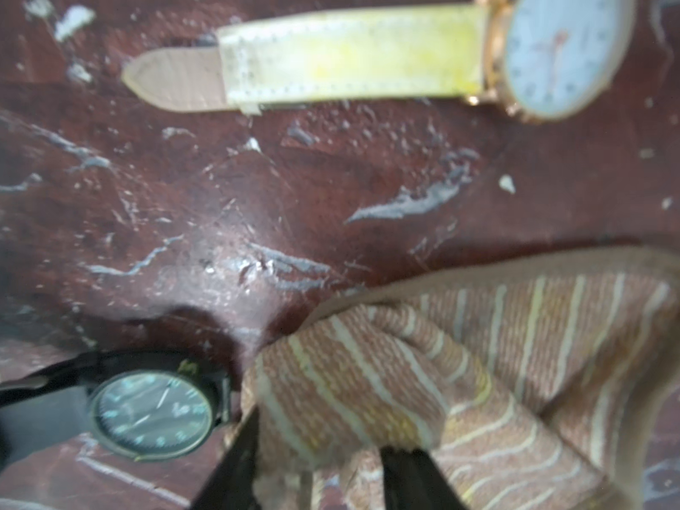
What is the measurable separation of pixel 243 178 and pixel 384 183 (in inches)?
1.67

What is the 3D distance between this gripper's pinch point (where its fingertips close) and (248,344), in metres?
0.037

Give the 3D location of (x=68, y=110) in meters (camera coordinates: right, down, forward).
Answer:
(-0.076, -0.038, 0.075)

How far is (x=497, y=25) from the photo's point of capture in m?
0.062

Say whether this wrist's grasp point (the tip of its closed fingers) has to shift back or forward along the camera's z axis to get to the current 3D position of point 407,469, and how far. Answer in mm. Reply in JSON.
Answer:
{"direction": "back", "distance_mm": 28}

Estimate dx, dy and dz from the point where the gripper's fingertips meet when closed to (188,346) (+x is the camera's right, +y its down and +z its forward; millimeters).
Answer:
(-54, -17, 12)

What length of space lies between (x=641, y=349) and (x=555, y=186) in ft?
0.215

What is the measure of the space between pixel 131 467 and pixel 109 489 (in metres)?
0.024

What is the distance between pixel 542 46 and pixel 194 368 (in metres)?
0.127

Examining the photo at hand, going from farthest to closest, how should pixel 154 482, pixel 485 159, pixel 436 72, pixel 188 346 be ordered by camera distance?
pixel 154 482, pixel 188 346, pixel 485 159, pixel 436 72

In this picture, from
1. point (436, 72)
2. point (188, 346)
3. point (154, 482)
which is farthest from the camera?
point (154, 482)

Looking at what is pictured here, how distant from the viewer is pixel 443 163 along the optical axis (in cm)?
8.5

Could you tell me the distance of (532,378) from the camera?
0.111 m

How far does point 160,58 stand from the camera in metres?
0.067

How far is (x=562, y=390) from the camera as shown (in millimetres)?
113

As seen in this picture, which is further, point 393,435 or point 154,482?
point 154,482

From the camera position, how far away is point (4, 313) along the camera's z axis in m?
0.100

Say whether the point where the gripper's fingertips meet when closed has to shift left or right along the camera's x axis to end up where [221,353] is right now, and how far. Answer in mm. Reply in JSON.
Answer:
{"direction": "left", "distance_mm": 41}

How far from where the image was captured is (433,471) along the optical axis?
65 mm

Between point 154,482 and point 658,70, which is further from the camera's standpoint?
point 154,482

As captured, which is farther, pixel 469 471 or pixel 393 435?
pixel 469 471

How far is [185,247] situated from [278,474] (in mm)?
67

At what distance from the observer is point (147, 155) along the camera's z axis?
3.19 inches

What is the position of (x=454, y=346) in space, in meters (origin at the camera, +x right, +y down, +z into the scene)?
(0.037, 0.028, 0.097)

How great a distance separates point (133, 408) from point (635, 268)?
0.168 m

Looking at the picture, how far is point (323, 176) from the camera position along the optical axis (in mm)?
85

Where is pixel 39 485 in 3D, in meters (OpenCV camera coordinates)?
(-0.154, 0.111, 0.139)
